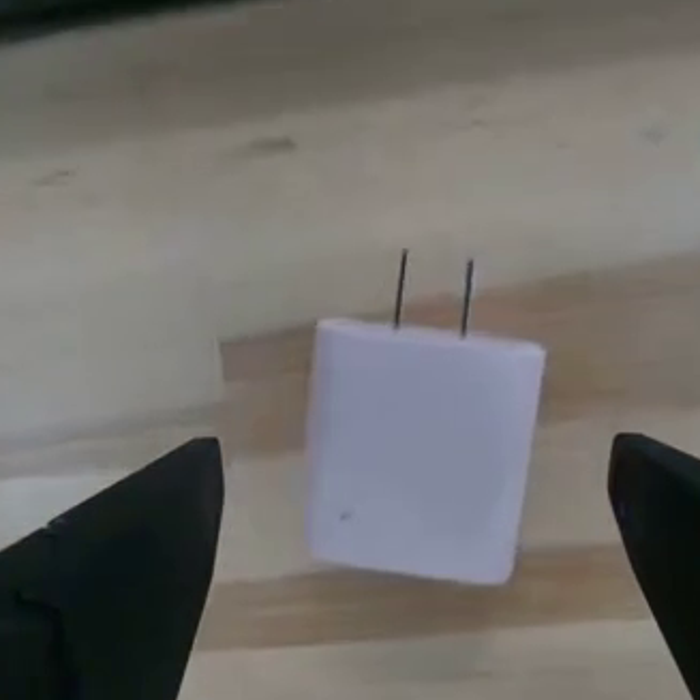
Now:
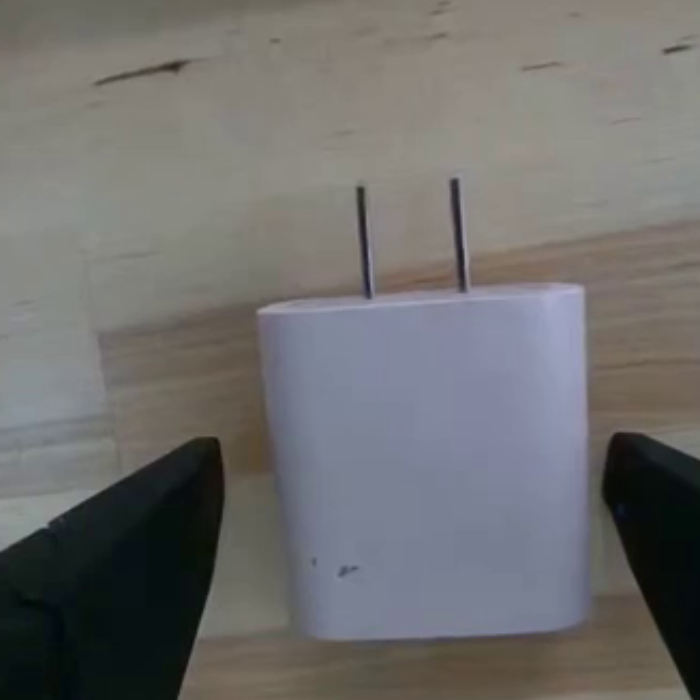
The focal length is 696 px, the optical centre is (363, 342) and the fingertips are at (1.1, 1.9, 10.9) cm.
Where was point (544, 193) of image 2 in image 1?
[544, 243]
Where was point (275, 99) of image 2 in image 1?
[353, 172]
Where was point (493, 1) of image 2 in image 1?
[514, 101]
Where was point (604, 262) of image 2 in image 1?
[589, 292]
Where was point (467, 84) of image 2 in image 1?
[490, 164]
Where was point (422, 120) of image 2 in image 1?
[455, 191]
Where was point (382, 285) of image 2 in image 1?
[416, 312]
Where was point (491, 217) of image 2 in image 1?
[505, 259]
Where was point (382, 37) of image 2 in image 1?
[434, 124]
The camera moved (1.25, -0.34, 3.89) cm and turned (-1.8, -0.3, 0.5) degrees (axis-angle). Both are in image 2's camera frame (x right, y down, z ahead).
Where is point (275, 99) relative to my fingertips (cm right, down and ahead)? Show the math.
Same point in image 1: (353, 172)
Lens distortion: small
With the camera's turn undone = (353, 172) rotated by (1.8, 0.3, -0.5) degrees = (355, 149)
Shift in x = 355 - 275 = 80 px
Pixels from centre = 355 - 363 = -8 px
Depth = (focal length × move right - pixels from centre × move ahead) / shift = (696 × 1.25 - (-8) × 3.89) / 80 = (870 - (-31.12)) / 80 = 901.12 / 80 = 11.3 cm
Right of the camera = (x - centre x) × depth / focal length = (275 - 363) × 11.3 / 696 = -1.4 cm
Down from the camera = (y - centre y) × depth / focal length = (99 - 342) × 11.3 / 696 = -3.9 cm
From the fingertips = (right, down, depth) - fingertips = (-1.4, -3.9, 11.3) - (1.1, 1.9, 10.9) = (-2.5, -5.8, 0.4) cm
Between the fingers? no
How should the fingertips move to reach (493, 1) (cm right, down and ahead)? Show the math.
Same point in image 1: (514, 101)
Lens distortion: small
With the camera's turn undone = (514, 101) rotated by (1.8, 0.3, -0.5) degrees = (517, 75)
Shift in y = 75 - 1 = 74 px
Pixels from centre = 75 - 342 = -267 px
Depth = (focal length × move down - pixels from centre × move ahead) / shift = (696 × (-0.34) - (-267) × 3.89) / 74 = (-236.64 - (-1038.63)) / 74 = 801.99 / 74 = 10.8 cm
Right of the camera = (x - centre x) × depth / focal length = (493 - 363) × 10.8 / 696 = 2.0 cm
Down from the camera = (y - centre y) × depth / focal length = (1 - 342) × 10.8 / 696 = -5.3 cm
From the fingertips = (right, down, depth) - fingertips = (2.0, -5.3, 10.8) - (1.1, 1.9, 10.9) = (0.9, -7.2, -0.1) cm
Between the fingers? no
